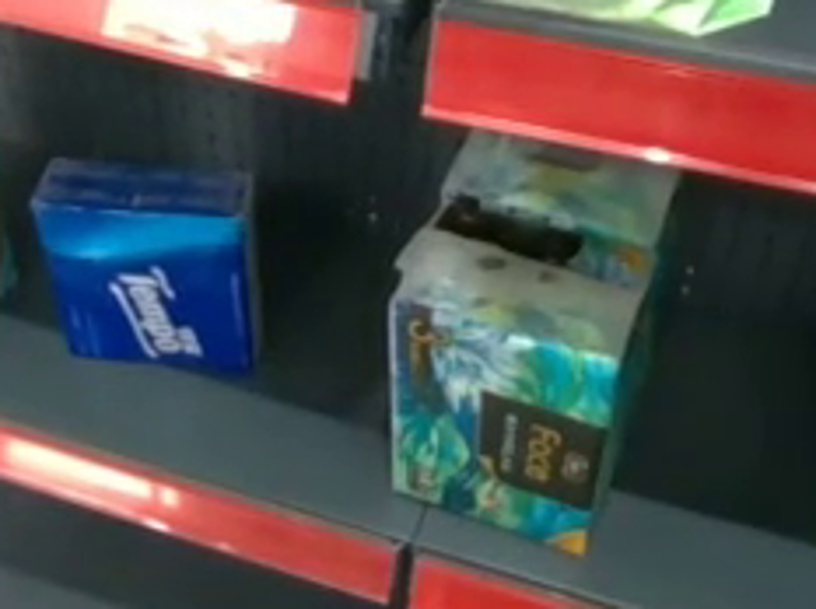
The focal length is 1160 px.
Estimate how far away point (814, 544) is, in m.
0.740
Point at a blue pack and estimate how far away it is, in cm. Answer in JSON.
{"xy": [145, 229], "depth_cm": 78.1}
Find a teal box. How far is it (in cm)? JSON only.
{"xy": [513, 330], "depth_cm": 62.3}
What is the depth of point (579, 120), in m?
0.461
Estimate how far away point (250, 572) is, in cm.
117.5
